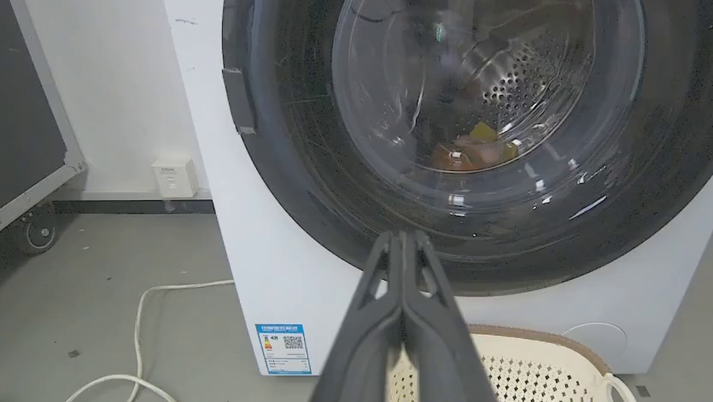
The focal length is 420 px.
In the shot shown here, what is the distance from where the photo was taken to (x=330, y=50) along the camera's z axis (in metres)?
0.432

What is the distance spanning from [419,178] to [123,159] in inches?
38.25

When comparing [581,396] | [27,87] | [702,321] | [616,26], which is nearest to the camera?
[616,26]

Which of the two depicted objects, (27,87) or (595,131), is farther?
(27,87)

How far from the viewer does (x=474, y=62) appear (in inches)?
17.49

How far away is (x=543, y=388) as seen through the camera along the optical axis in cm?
55.7

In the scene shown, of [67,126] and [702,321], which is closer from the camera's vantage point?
[702,321]

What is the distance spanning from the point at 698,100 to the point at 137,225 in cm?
125.7

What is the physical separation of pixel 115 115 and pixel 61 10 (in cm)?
24.8

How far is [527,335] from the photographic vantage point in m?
0.541

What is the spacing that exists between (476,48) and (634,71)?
16.2cm

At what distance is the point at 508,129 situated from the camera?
1.548 ft

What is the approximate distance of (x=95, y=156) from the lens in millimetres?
1189

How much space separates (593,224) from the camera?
0.432m

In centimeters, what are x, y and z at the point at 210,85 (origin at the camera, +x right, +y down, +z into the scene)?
(-14.7, -11.7, 44.8)

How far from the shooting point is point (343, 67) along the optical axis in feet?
1.460

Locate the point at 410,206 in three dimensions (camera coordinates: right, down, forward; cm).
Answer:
(6.3, 0.7, 48.5)

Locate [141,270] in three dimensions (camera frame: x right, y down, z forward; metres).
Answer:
(-0.492, 0.162, 1.015)

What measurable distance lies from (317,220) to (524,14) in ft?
1.005

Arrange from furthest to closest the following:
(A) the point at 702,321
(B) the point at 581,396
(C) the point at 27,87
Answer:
(C) the point at 27,87, (A) the point at 702,321, (B) the point at 581,396

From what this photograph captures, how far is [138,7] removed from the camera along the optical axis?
0.985 meters

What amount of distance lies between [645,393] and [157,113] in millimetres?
1200

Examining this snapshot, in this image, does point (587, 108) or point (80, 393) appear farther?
point (80, 393)
